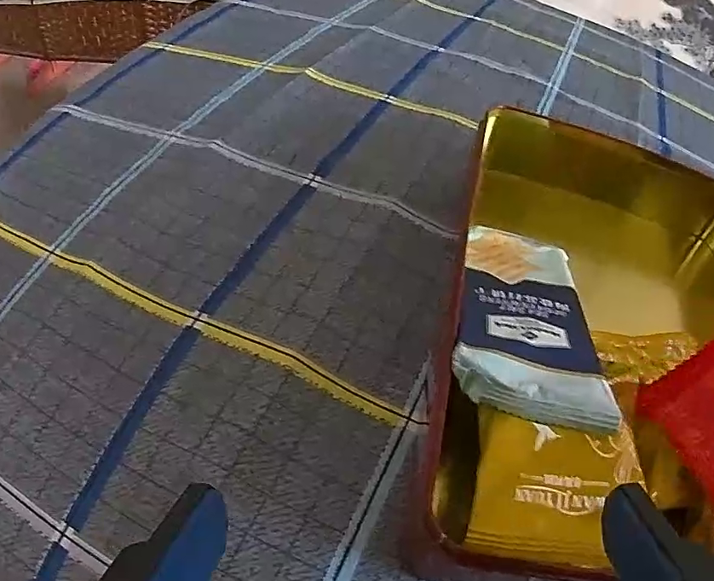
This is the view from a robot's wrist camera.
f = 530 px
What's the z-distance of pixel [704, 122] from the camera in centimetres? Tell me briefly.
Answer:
Depth: 41.6 centimeters.
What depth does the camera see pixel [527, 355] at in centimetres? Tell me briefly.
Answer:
It's about 16.5 centimeters away.
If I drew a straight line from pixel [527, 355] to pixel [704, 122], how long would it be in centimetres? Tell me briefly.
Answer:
~42.2 centimeters
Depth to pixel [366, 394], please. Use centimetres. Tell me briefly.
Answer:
That's 21.0 centimeters.
